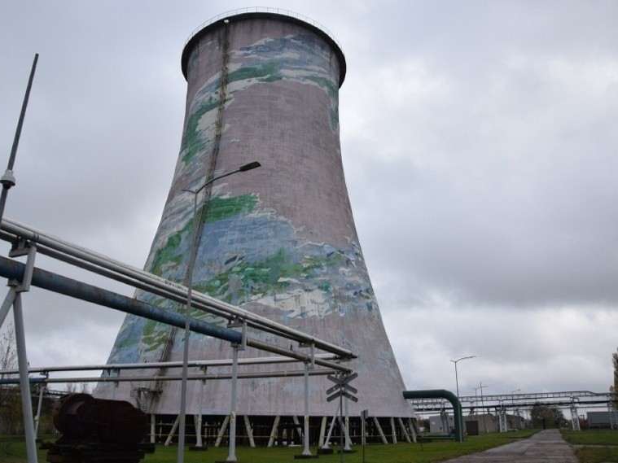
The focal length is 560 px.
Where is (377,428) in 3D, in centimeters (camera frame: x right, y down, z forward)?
(323, 931, 2673)

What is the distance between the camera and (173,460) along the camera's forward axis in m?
16.8

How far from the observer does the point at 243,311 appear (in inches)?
651

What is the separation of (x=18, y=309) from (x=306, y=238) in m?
19.2

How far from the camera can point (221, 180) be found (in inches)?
1185

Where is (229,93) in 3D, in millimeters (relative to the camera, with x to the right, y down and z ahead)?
(-4582, -7942, 32346)

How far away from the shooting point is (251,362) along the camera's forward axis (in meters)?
21.1

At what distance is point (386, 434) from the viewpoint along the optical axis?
27649 mm

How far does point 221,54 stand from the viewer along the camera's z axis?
34.0 metres

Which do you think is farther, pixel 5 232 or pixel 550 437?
pixel 550 437

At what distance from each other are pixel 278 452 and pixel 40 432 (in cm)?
3321

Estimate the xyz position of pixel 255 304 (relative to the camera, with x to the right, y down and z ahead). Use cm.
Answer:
(-247, 337, 2594)

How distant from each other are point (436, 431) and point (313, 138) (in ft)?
138

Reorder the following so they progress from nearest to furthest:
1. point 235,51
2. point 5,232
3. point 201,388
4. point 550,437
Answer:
point 5,232 < point 201,388 < point 235,51 < point 550,437

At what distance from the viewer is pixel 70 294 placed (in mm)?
11139

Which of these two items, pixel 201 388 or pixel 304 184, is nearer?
pixel 201 388

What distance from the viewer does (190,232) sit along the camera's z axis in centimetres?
2890

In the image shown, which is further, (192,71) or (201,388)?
(192,71)

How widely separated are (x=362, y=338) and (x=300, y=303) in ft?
12.1

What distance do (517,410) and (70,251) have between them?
74.3 meters

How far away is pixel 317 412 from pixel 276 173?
12.1m

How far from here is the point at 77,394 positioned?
12.6m

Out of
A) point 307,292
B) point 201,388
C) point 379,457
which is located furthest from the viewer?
point 307,292
